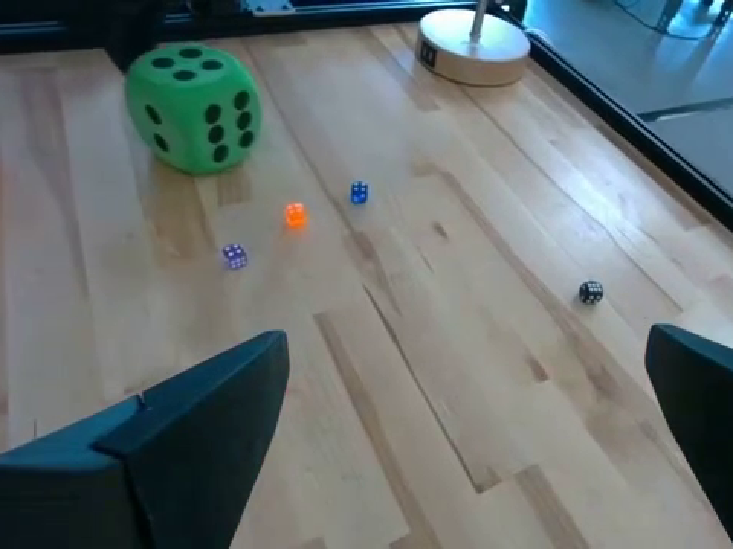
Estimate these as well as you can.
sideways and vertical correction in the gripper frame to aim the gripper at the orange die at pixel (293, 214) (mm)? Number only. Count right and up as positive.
(-122, -40)
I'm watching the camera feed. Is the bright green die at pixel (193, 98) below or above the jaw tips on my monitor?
above
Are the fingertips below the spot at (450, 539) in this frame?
no
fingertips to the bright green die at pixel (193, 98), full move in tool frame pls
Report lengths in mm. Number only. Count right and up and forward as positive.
(-190, +48, +295)
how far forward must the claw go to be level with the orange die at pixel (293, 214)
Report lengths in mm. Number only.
291
